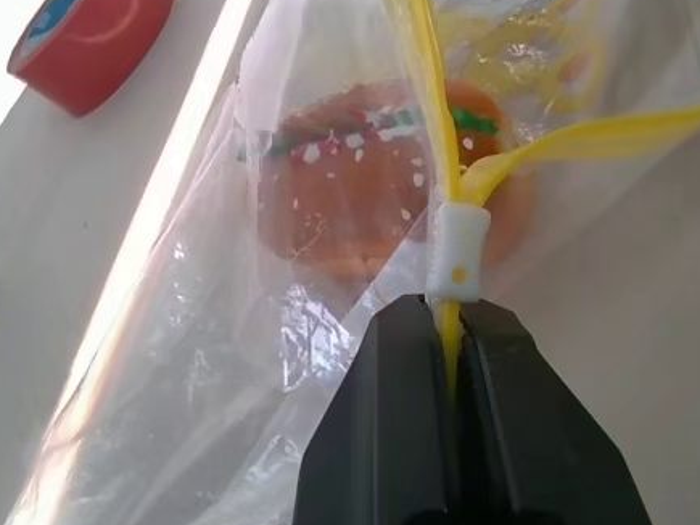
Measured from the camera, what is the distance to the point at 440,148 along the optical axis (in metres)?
0.102

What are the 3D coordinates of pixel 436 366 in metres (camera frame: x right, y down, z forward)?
(0.010, 0.012, 0.076)

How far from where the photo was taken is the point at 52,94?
42.7 centimetres

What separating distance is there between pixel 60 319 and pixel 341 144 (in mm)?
189

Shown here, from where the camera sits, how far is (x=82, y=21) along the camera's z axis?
400 mm

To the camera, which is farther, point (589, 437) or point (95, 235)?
point (95, 235)

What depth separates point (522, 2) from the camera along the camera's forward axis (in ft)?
0.642

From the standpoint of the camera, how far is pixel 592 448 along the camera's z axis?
65 millimetres

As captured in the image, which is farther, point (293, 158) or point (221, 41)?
point (221, 41)

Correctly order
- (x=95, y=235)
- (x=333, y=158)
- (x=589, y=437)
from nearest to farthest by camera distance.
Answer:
(x=589, y=437) < (x=333, y=158) < (x=95, y=235)

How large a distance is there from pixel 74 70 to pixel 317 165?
29.2cm

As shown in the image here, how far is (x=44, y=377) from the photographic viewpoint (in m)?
0.286

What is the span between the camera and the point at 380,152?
0.570 ft

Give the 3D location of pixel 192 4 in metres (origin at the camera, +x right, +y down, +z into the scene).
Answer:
(-0.102, -0.167, 0.419)

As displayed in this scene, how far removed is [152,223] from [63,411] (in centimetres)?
8.7

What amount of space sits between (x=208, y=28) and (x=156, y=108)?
0.058 metres

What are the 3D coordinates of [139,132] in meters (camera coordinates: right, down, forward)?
(-0.117, -0.072, 0.361)

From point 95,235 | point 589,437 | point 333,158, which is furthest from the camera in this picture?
point 95,235

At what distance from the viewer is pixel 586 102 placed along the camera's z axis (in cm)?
16.6

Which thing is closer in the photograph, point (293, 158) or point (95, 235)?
point (293, 158)

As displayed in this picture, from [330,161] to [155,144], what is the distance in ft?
0.608

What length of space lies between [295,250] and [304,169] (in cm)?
2.7

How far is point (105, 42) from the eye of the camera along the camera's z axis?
1.337 ft
